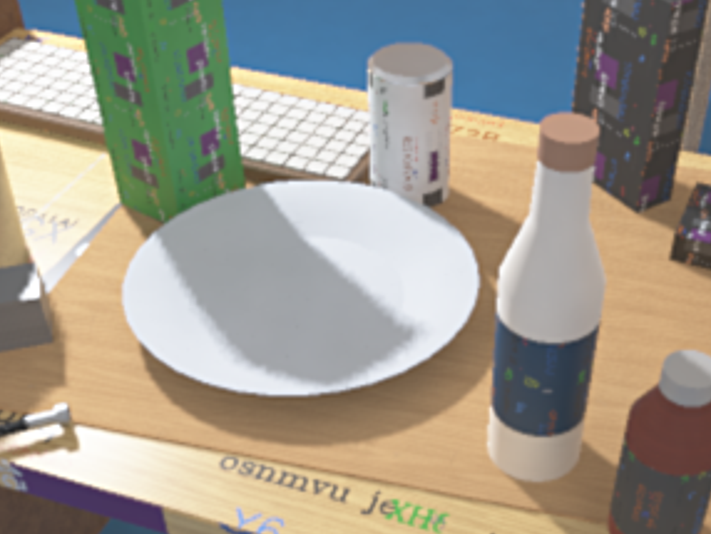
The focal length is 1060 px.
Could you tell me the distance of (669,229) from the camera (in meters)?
0.865

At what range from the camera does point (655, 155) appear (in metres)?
0.856

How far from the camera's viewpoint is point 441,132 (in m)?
0.857

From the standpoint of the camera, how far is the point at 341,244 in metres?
0.854

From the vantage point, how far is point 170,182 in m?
0.853

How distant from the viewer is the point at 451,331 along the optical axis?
0.735 m
